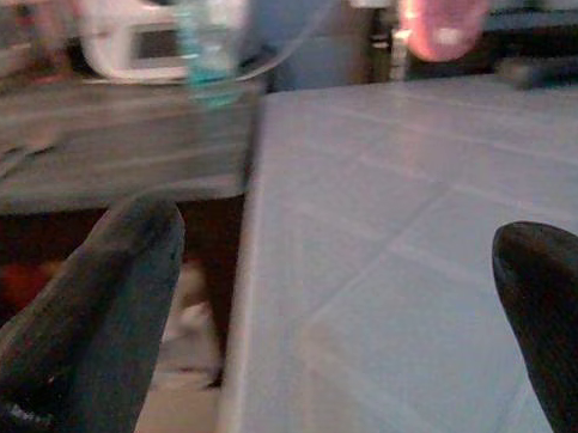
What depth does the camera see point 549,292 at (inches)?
The range from the camera to point 549,292 is 3.1 inches.
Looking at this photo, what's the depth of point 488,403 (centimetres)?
Point 488,403 is at a depth of 20.2 centimetres.
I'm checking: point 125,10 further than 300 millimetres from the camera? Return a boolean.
true
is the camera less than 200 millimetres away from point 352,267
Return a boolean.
false
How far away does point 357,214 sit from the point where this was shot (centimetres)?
In camera coordinates, point 357,214 has a depth of 36.1 centimetres.
